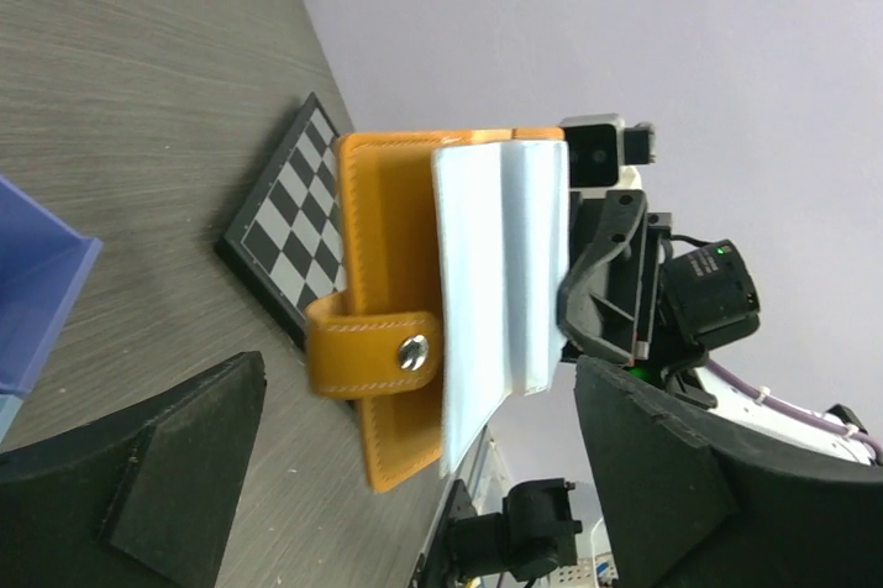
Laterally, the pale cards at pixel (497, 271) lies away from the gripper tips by 2.7 centimetres right.
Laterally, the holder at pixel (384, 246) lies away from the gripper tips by 0.8 centimetres left.
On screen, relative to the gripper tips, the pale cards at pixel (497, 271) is higher.
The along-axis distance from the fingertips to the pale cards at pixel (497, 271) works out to 4.2 centimetres.
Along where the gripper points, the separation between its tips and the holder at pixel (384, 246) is 1.9 centimetres.
